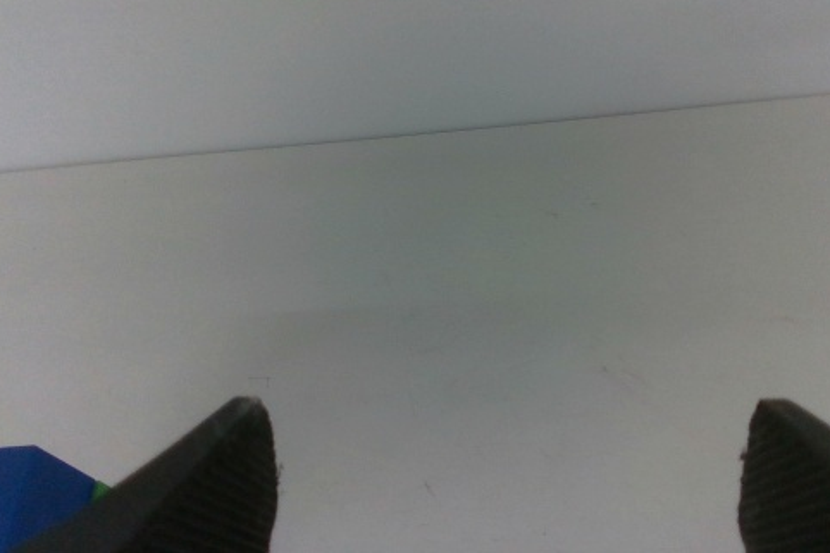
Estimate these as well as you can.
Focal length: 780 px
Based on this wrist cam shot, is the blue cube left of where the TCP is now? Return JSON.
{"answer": true}

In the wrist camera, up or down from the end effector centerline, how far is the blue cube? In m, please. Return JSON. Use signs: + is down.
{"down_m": 0.150}

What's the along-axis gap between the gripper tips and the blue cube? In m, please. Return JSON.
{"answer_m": 0.184}

